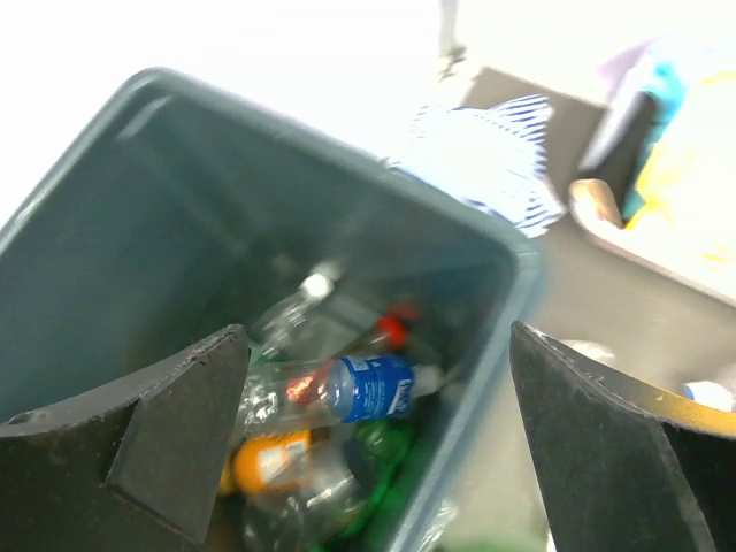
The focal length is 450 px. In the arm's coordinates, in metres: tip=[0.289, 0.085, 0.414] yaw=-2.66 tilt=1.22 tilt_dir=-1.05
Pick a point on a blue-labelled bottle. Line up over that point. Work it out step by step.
Blue-labelled bottle: at (290, 399)
Spot straight below the gripper: (414, 404)
Error right in the image ~ -0.111 m
Error up in the image ~ 0.001 m
Image right, in the arm's axes = (cos(yaw), sin(yaw)) = (cos(-2.66), sin(-2.66)) = (-0.886, -0.463)
Image up, in the arm's axes = (-sin(yaw), cos(yaw)) = (0.463, -0.886)
Move = error right * image right + error up * image up = -0.111 * (-0.886, -0.463) + 0.001 * (0.463, -0.886) = (0.099, 0.051) m
New position = tip + move = (0.289, 0.085) + (0.099, 0.051) = (0.388, 0.136) m
Distance to move = sqrt(0.099**2 + 0.051**2) = 0.111 m
Lined up before moving (within 0.02 m)? 0.111 >= 0.02, so no
